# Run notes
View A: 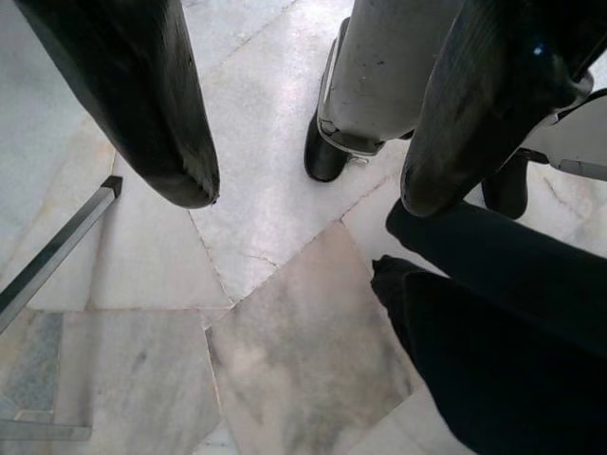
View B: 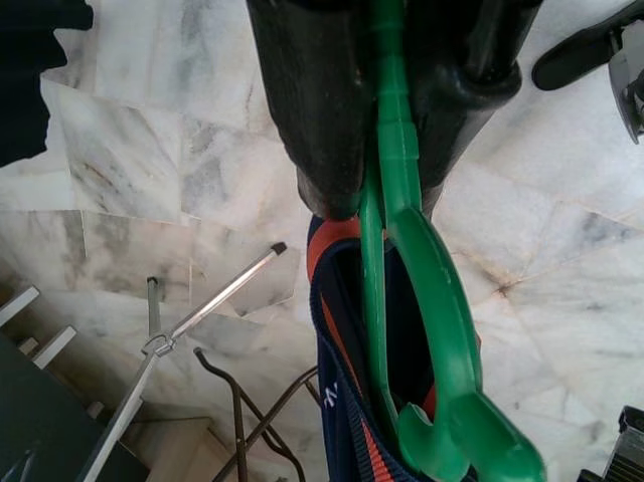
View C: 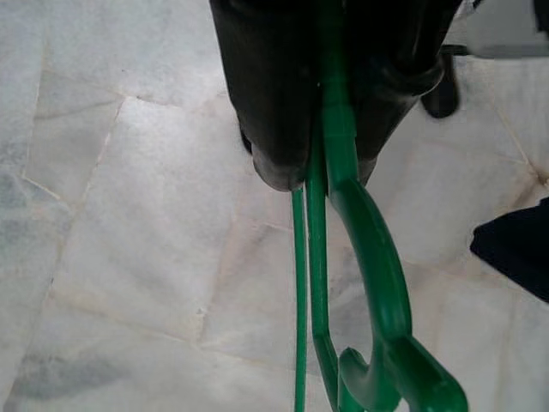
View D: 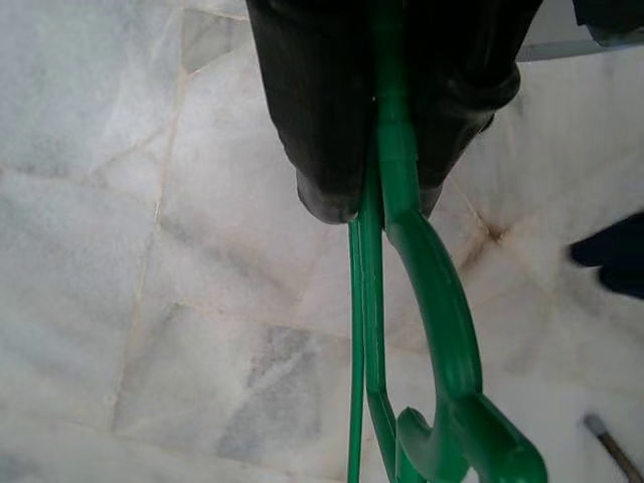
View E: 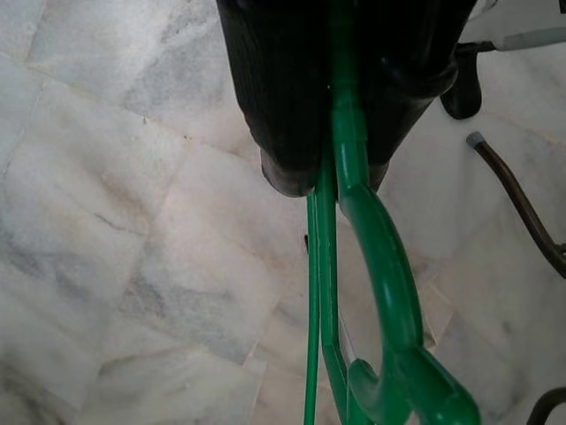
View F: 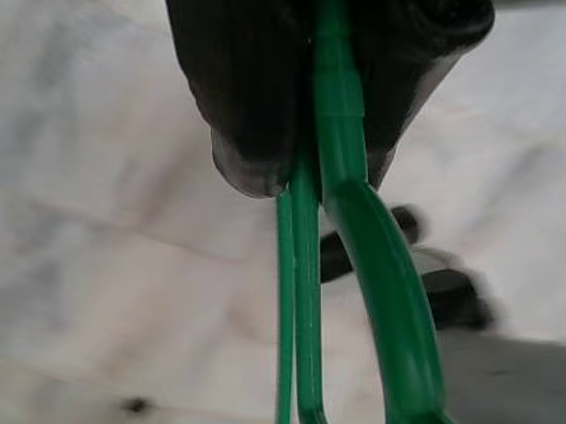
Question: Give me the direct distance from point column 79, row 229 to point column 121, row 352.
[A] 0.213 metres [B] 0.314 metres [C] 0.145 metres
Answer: A

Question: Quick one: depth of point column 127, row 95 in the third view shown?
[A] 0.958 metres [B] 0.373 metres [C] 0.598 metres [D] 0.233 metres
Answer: C

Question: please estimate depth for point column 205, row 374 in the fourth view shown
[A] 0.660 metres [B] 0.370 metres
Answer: A

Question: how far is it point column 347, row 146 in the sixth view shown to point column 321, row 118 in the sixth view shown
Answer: 0.005 metres

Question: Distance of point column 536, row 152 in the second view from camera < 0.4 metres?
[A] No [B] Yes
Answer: A

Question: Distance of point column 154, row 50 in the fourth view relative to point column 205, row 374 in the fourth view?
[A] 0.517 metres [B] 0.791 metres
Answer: A

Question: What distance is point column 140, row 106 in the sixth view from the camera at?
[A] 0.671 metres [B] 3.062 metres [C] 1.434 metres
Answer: A

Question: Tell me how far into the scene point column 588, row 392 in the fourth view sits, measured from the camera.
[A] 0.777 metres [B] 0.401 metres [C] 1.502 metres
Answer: A

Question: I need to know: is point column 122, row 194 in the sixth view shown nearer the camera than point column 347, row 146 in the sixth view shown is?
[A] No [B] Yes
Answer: A

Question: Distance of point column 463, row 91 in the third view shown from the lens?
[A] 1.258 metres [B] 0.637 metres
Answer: B

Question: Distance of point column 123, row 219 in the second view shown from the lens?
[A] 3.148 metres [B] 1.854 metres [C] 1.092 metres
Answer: C

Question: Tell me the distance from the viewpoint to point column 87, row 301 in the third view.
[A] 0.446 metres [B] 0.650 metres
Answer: B

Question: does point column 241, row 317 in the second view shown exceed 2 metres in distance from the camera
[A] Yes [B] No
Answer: B

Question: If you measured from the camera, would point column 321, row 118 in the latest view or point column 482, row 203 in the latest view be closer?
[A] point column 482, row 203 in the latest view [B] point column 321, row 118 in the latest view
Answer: B

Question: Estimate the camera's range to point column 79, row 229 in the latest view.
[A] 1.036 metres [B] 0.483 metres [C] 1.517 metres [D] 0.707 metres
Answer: D

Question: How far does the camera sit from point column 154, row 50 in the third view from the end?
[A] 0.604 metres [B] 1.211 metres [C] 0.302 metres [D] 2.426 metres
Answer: A

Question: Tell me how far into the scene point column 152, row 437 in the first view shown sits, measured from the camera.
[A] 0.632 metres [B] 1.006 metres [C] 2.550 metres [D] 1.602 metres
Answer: A

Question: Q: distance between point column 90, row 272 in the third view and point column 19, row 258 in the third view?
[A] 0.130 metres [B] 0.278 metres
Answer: A

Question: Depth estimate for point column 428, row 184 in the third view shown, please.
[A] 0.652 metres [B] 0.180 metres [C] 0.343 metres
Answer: A

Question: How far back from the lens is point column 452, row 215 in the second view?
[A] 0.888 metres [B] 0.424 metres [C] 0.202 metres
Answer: A

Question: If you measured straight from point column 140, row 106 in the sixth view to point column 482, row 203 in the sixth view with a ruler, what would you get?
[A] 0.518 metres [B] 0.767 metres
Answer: A

